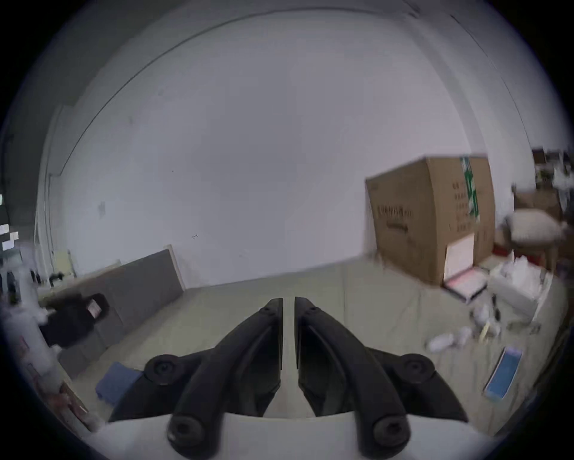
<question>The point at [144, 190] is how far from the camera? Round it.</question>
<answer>Around 113cm</answer>
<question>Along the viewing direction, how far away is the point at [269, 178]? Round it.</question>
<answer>Around 107cm</answer>
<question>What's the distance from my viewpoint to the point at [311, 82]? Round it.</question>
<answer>Around 95cm</answer>
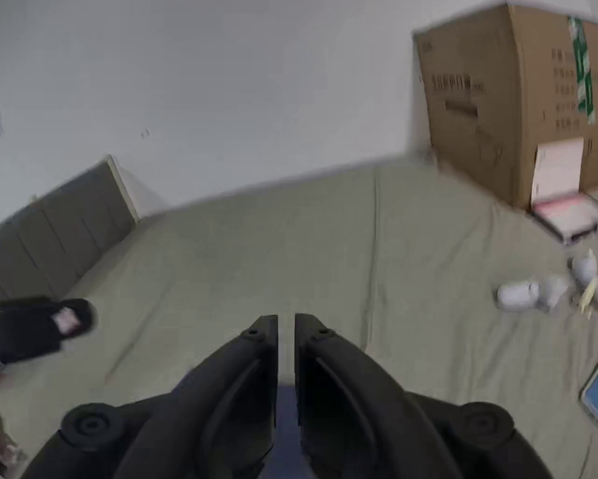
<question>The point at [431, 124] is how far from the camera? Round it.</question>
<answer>Around 96cm</answer>
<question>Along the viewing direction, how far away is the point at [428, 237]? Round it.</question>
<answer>Around 56cm</answer>
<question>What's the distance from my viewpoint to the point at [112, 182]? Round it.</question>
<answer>Around 109cm</answer>
